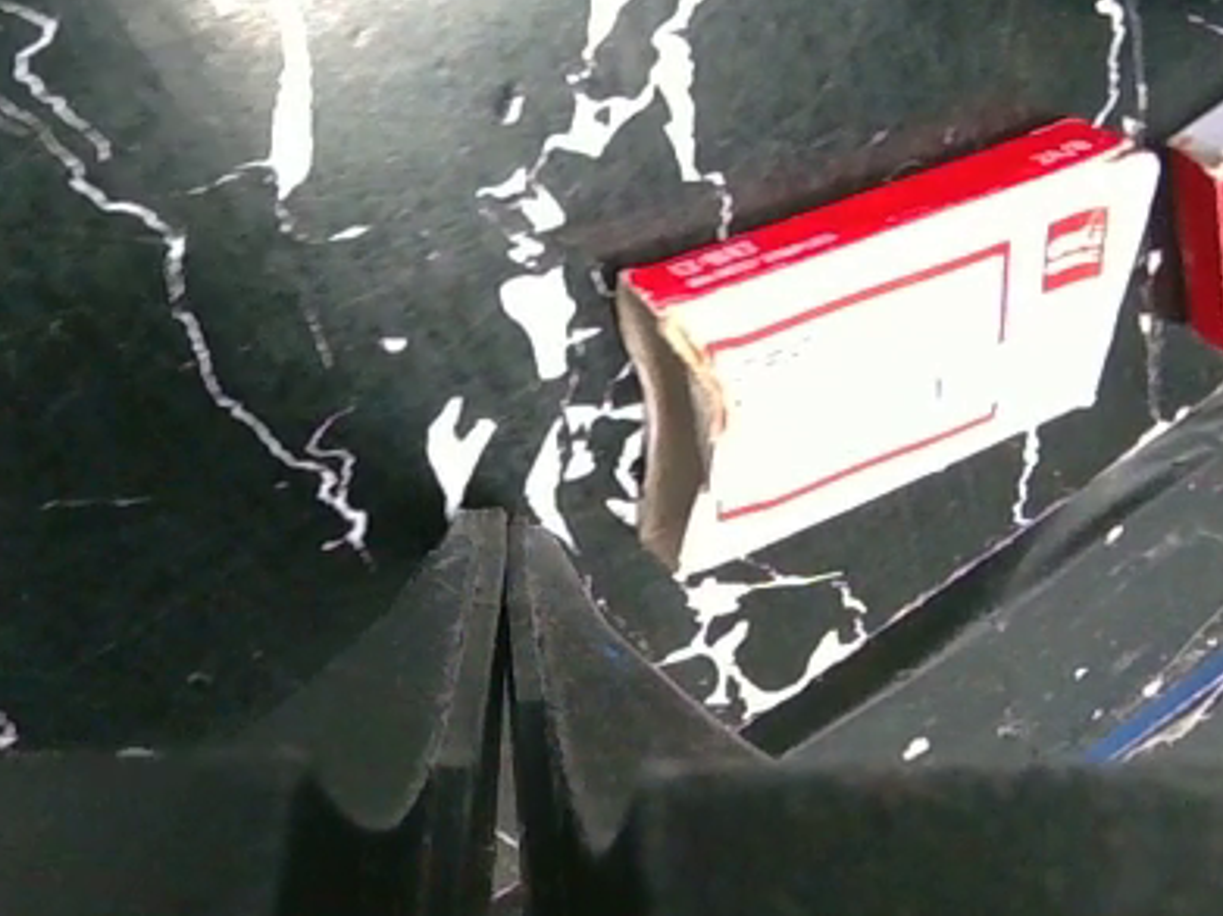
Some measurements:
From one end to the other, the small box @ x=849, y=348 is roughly 68 millimeters.
